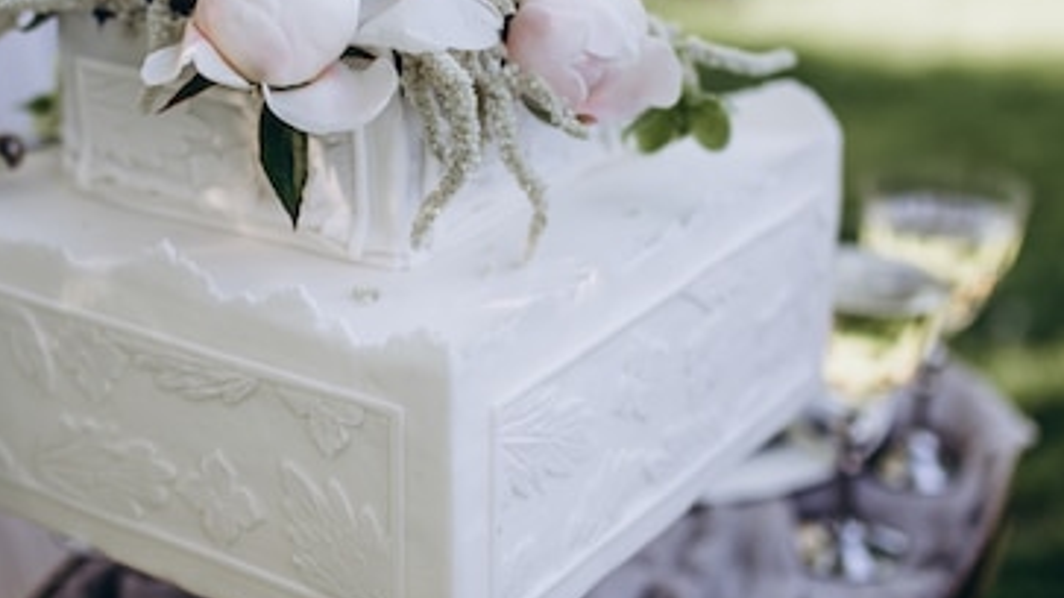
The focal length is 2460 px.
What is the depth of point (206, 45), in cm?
96.7
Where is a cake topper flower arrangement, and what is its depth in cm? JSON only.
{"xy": [347, 13], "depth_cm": 96.1}
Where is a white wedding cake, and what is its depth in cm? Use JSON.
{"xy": [359, 274], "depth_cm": 102.9}
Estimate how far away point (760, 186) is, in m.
1.15
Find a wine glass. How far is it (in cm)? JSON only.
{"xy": [860, 391], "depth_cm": 130.3}
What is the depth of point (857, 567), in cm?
127.2
